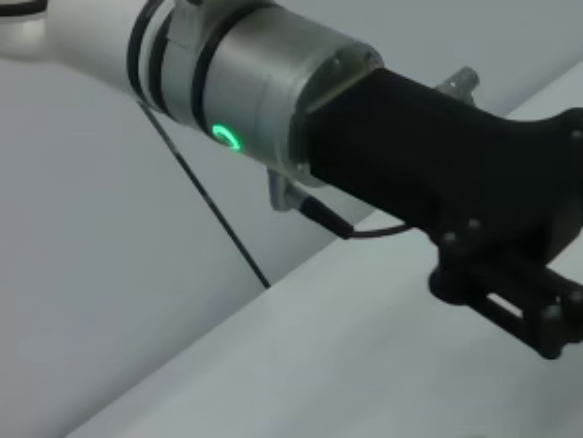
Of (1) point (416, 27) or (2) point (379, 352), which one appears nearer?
(2) point (379, 352)

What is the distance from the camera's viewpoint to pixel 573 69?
93.9 cm

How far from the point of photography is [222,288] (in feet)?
2.96

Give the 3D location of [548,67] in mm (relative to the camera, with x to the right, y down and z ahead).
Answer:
(196, -116, 944)

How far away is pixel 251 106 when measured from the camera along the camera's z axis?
0.43 meters

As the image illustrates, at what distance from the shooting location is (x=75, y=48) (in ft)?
1.57

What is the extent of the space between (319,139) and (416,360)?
23.7 cm

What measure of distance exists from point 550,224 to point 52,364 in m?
0.54

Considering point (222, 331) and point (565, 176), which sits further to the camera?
point (222, 331)

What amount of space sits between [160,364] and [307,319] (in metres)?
0.15

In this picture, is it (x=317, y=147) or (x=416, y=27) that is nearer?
(x=317, y=147)

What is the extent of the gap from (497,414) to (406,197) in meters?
0.16

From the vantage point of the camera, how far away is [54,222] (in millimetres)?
861

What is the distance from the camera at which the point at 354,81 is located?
432mm

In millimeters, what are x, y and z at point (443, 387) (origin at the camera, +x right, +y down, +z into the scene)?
(72, 80, 590)

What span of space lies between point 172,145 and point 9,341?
17.1 cm

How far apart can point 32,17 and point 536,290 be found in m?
0.23

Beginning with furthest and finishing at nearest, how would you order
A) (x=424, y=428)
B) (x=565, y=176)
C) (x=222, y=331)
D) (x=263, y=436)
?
(x=222, y=331)
(x=263, y=436)
(x=424, y=428)
(x=565, y=176)

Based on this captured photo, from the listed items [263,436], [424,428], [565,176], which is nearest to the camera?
[565,176]

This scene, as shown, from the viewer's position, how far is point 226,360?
806 millimetres

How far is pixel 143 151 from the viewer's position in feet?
2.87

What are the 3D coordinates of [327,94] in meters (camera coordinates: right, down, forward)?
(0.012, -0.043, 0.428)

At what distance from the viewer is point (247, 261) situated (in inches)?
35.73
